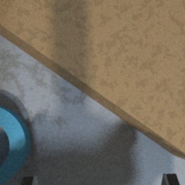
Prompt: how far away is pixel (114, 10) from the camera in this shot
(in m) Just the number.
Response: 0.140

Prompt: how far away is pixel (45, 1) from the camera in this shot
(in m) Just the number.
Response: 0.136

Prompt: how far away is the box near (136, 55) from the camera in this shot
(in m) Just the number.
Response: 0.139

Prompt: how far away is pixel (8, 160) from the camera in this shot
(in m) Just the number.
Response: 0.150

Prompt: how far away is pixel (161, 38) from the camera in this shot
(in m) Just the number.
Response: 0.141

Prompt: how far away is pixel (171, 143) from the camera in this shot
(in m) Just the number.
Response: 0.138

